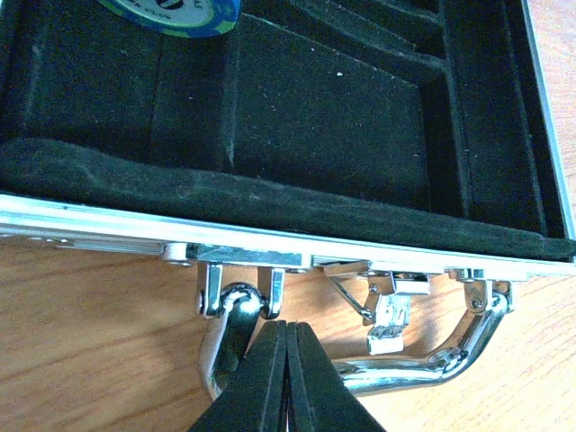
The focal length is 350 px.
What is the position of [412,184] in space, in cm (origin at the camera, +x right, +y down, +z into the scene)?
(5.1, -1.4, 14.0)

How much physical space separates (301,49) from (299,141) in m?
0.04

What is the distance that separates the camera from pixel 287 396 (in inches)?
2.82

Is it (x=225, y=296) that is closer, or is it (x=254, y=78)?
(x=225, y=296)

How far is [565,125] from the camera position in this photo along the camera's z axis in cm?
24.3

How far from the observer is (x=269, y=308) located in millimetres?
82

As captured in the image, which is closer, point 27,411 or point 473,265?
point 27,411

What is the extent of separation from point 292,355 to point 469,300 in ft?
0.27

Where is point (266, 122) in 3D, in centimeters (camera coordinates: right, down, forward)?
(-0.6, -3.1, 11.5)

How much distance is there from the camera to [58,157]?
62 millimetres

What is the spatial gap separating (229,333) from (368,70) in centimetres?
11.9

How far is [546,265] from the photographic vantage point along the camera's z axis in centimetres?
12.8

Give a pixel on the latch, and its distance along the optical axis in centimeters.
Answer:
(390,317), 10.8 centimeters

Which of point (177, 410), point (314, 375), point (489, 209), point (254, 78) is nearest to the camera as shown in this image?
point (314, 375)

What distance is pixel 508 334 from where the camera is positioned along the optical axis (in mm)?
160

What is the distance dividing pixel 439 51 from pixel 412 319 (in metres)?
0.12

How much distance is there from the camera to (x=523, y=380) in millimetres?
158

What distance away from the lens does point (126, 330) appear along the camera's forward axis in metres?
0.09
